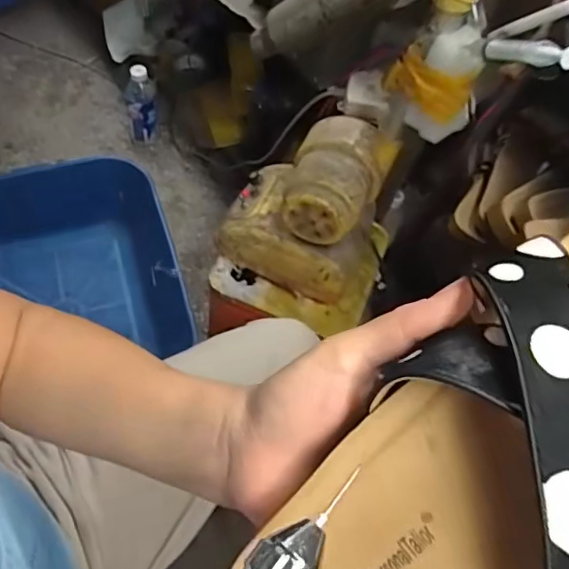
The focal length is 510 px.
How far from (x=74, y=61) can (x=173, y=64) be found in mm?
411

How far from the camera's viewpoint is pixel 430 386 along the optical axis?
21.2 cm

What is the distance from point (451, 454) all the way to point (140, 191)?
103.9cm

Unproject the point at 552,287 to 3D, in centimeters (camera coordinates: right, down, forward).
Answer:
(8.9, 0.0, 19.6)

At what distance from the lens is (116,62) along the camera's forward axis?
147.4 centimetres

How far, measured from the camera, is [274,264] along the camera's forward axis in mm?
793

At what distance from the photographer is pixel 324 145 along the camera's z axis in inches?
27.69

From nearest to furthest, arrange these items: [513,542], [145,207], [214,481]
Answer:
1. [513,542]
2. [214,481]
3. [145,207]

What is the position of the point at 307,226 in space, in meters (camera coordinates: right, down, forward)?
(0.022, -0.083, 0.716)

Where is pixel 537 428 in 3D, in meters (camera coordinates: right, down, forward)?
(0.076, 0.044, 0.178)

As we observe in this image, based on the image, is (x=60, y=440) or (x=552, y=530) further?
(x=60, y=440)

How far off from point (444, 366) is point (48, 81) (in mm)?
1555

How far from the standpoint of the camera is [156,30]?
147.4 centimetres

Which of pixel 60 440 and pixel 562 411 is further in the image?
pixel 60 440

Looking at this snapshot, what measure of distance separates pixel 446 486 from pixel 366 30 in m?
0.760

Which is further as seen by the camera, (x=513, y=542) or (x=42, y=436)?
(x=42, y=436)

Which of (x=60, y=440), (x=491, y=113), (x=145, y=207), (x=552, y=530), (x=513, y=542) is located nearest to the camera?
(x=552, y=530)

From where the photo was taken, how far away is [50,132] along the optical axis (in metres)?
1.339

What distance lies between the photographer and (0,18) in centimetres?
148.4

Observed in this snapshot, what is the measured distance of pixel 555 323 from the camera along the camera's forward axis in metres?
0.189

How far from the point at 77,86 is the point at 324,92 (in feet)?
3.206

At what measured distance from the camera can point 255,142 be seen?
1297mm

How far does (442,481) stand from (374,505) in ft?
0.087
